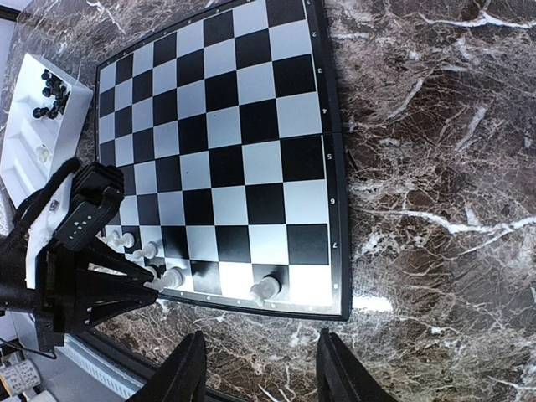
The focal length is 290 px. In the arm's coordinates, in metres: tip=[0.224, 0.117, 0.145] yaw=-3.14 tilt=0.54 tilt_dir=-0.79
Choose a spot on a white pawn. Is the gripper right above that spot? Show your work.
White pawn: at (149, 251)
Where the gripper would land: (325, 260)
Error right in the picture ≈ -0.168 m
Error up in the picture ≈ -0.009 m (measured in the arm's xy plane; from this camera angle, the point appears above the landing spot)
Picture right, in the arm's axes = (cos(yaw), sin(yaw)) = (cos(-3.14), sin(-3.14)) = (-1.000, -0.002)
Picture up, in the arm's axes = (-sin(yaw), cos(yaw)) = (0.002, -1.000)
Move = error right × picture right + error up × picture up = -0.168 × (-1.000, -0.002) + (-0.009) × (0.002, -1.000) = (0.168, 0.009) m
New position = tip + move = (0.224, 0.117) + (0.168, 0.009) = (0.392, 0.126) m
Distance to move = √(0.168² + 0.009²) = 0.168 m
Lined up (within 0.02 m)? 0.168 ≥ 0.02, so no
